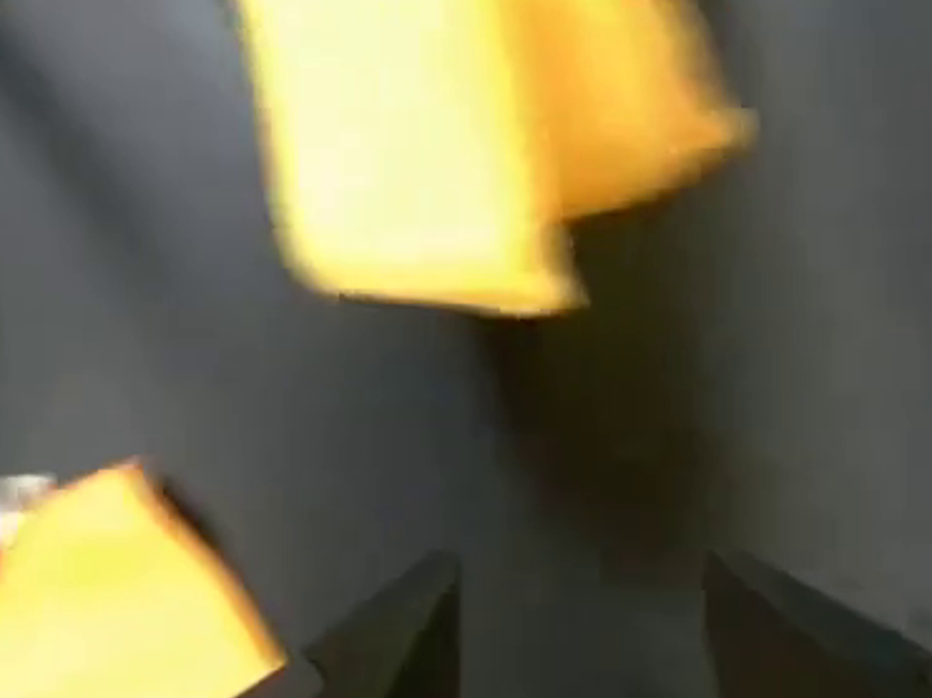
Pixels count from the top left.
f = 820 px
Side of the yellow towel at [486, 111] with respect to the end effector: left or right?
Left.
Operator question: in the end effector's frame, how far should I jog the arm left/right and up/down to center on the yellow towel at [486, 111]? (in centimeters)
1.3 centimeters to the left, then 5.9 centimeters up.
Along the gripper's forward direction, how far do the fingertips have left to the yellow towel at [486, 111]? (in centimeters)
1.5 centimeters.
